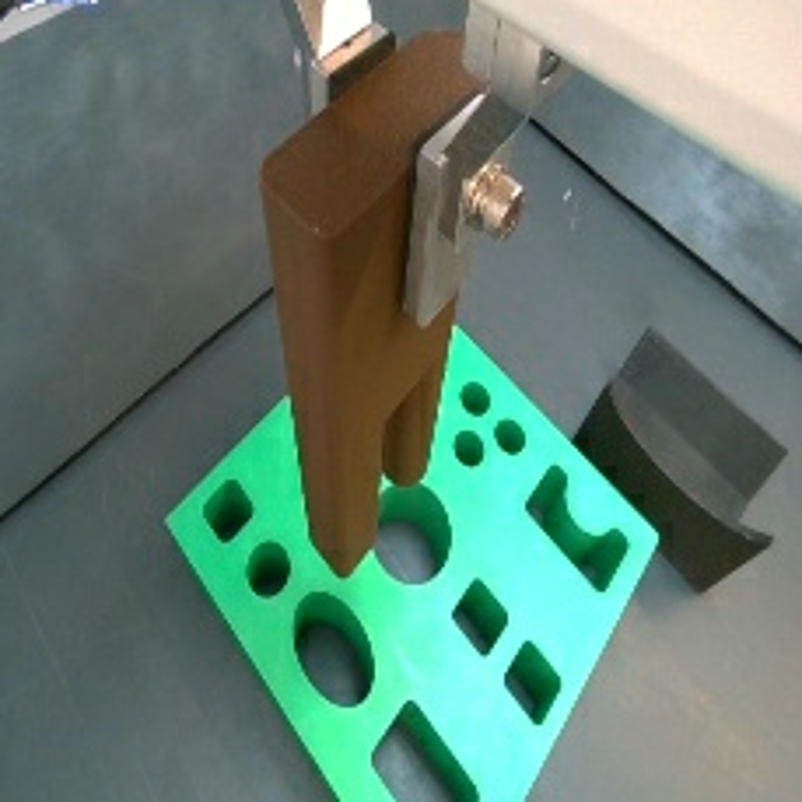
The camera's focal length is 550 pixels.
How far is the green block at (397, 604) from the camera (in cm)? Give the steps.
Actual size ≈ 23.2 cm
Endpoints: (284, 714), (567, 442)
Apparent size = sqrt((567 - 284)^2 + (714 - 442)^2) = 393 px
Depth = focal length * actual size / apparent size = 550 * 23.2 / 393 = 32.5 cm
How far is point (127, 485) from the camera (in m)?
0.410
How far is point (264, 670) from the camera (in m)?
0.313
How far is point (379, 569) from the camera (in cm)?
34.3
